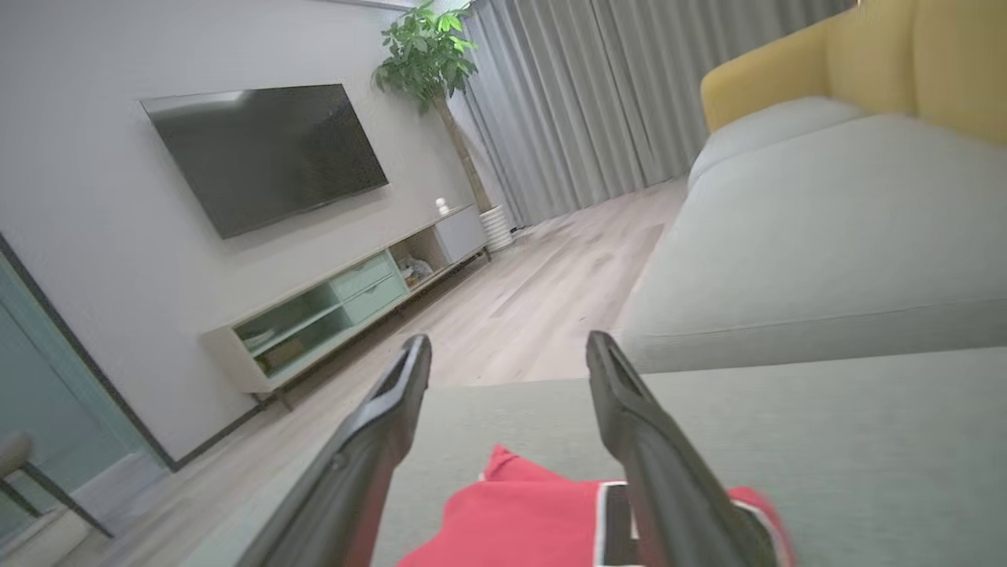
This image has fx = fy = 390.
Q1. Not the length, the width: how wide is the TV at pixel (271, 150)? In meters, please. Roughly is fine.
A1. The width of the TV at pixel (271, 150) is 0.73 meters.

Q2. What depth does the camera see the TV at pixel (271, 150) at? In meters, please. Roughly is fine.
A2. The TV at pixel (271, 150) appears at a camera distance of 2.16 meters.

